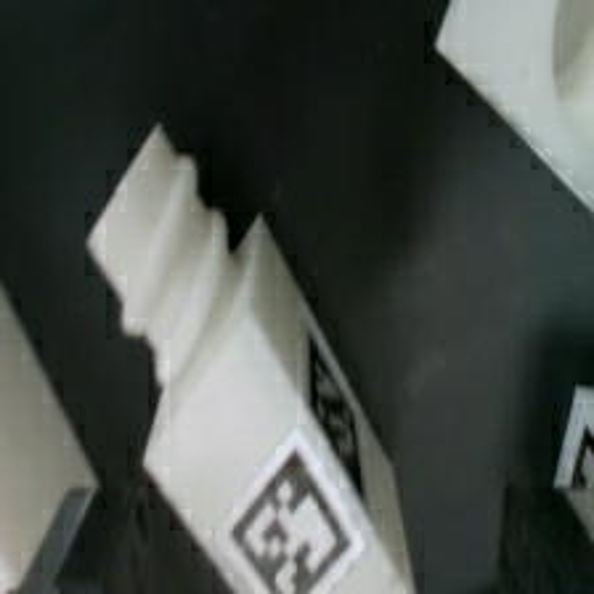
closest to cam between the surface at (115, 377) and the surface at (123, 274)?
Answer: the surface at (123, 274)
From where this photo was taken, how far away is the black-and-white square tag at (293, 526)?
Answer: 3.6 inches
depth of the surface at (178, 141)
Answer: 4.0 inches
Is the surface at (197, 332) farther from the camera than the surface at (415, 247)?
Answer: no
